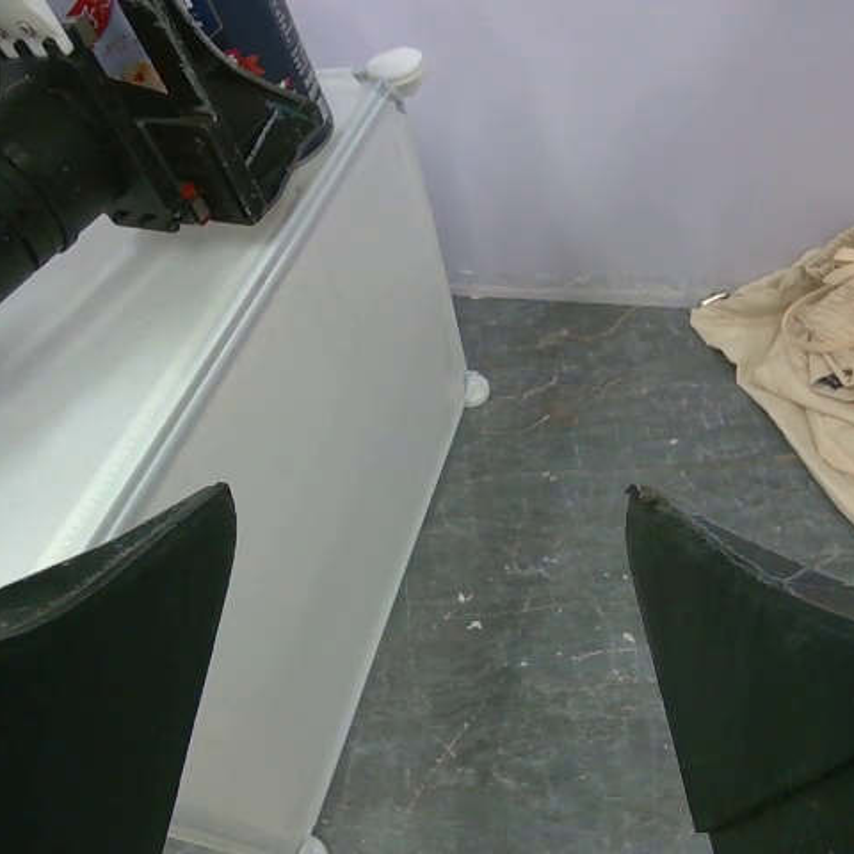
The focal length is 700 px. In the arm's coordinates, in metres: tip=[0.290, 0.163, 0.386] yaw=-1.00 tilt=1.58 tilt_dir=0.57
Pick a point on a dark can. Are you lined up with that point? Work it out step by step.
Dark can: at (255, 34)
Going straight down, the gripper lands at: (548, 830)
Offset right in the image ≈ -0.083 m
Offset up in the image ≈ 0.273 m
Image right, in the arm's axes = (cos(yaw), sin(yaw)) = (cos(-1.00), sin(-1.00)) = (0.540, -0.841)
Image up, in the arm's axes = (-sin(yaw), cos(yaw)) = (0.841, 0.540)
Move = offset right × image right + offset up × image up = -0.083 × (0.540, -0.841) + 0.273 × (0.841, 0.540) = (0.185, 0.217) m
Goal = tip + move = (0.290, 0.163) + (0.185, 0.217) = (0.475, 0.380) m
Distance to move = √(0.185² + 0.217²) = 0.285 m
Lined up (within 0.02 m)? 0.285 ≥ 0.02, so no
